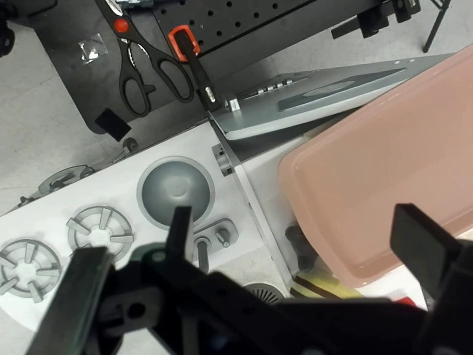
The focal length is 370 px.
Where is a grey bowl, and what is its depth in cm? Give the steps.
Pixel: (176, 182)
Edge pixels: (137, 197), (213, 186)
Size in pixels = sqrt((213 - 137)^2 + (197 - 186)^2) = 77 px
Real size ≈ 15.9 cm
Distance = focal length * real size / size in pixels = 370 * 15.9 / 77 = 76.4 cm
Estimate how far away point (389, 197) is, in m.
0.33
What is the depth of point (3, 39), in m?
0.41
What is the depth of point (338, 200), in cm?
32.6
